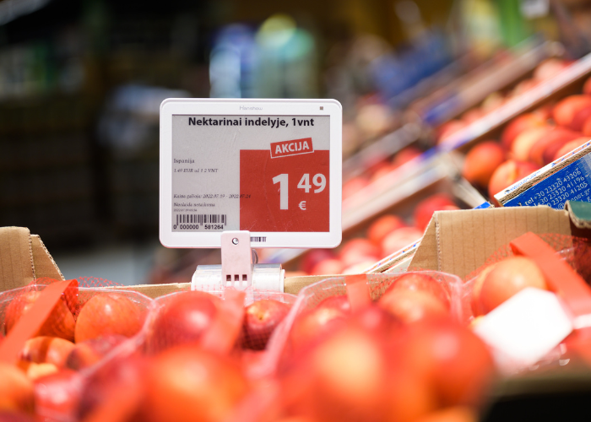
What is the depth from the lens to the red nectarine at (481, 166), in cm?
92.3
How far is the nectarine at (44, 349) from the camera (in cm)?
60.8
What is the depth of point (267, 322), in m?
0.611
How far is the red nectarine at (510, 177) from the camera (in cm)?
85.0
